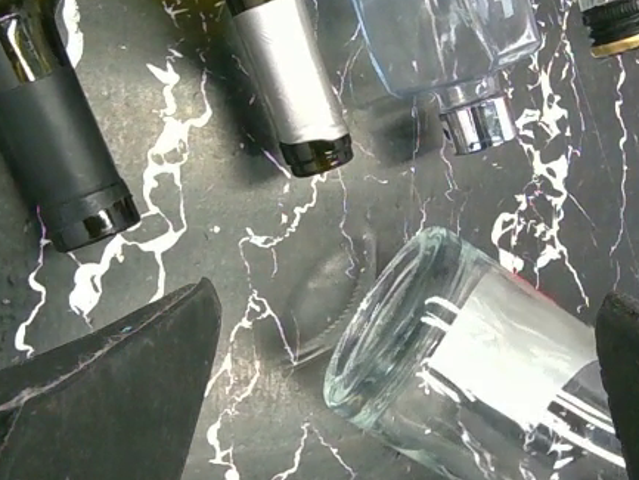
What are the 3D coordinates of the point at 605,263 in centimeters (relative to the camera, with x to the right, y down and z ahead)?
(18.4, 1.5, 39.0)

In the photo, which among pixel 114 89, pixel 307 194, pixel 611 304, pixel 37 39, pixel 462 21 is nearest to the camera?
pixel 611 304

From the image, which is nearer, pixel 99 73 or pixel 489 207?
pixel 99 73

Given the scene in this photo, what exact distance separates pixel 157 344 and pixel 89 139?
12.4 cm

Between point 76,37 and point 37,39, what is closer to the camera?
point 37,39

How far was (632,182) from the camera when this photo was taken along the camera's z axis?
0.396 metres

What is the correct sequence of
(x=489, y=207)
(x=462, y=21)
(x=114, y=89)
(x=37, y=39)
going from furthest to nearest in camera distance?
(x=489, y=207) > (x=114, y=89) > (x=462, y=21) > (x=37, y=39)

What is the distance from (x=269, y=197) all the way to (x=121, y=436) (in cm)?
20.3

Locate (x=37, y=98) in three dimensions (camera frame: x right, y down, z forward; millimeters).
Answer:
(-89, -46, 216)

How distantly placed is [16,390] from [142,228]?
0.197 m

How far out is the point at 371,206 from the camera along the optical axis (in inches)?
12.76

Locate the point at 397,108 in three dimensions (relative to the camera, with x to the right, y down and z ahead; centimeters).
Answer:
(4.1, -6.8, 32.8)

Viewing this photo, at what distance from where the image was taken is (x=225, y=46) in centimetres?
29.3

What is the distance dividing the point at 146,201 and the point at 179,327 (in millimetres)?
163

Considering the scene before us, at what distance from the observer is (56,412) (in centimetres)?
8.9

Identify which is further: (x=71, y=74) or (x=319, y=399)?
(x=319, y=399)

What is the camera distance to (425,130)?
1.099 feet

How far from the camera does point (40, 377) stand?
3.81 inches

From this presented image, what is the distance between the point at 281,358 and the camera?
0.310m

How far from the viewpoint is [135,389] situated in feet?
0.369

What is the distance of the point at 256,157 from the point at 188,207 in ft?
0.125

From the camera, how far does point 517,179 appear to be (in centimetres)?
35.9

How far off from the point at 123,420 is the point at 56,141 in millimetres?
137
